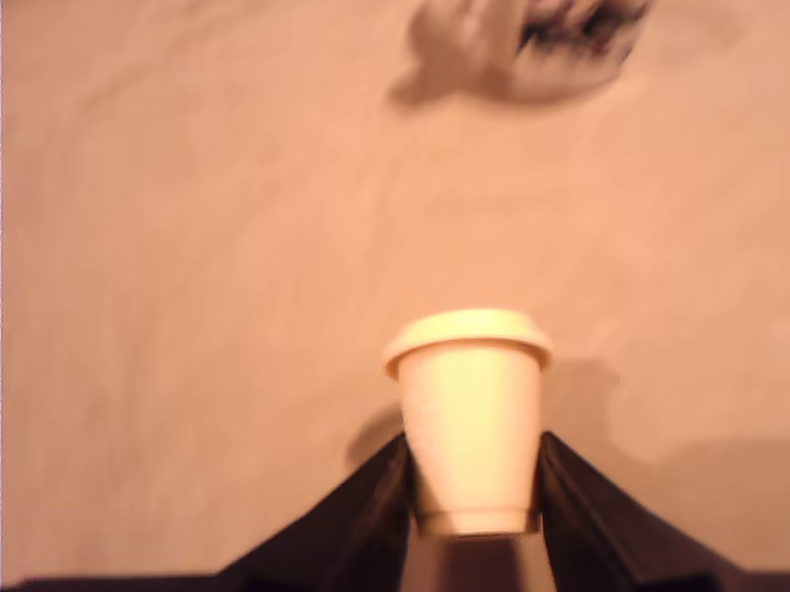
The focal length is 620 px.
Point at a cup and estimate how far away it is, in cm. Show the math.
Location: (468, 365)
Opposite edges: (467, 310), (467, 534)
Size in the image = 534 - 310 = 224 px
True size ≈ 4.2 cm
Distance = focal length × true size / size in the image = 620 × 4.2 / 224 = 11.6 cm
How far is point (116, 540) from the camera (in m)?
0.14
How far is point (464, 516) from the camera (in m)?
0.11
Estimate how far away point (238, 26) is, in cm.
26.1
